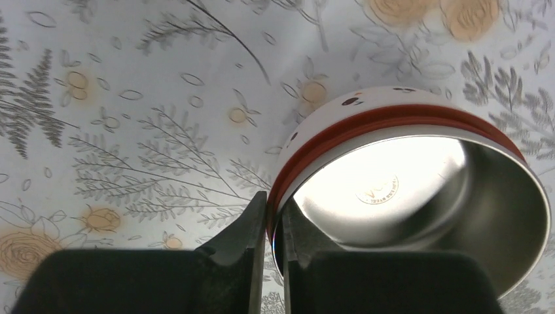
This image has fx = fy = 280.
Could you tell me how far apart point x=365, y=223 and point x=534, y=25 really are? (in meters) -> 0.138 m
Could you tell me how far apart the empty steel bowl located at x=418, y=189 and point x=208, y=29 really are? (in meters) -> 0.136 m
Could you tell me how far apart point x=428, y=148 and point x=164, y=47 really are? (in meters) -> 0.138 m
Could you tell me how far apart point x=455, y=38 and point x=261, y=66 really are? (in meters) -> 0.102 m
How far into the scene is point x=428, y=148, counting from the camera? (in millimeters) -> 142 mm
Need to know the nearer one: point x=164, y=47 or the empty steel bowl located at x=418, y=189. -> point x=164, y=47
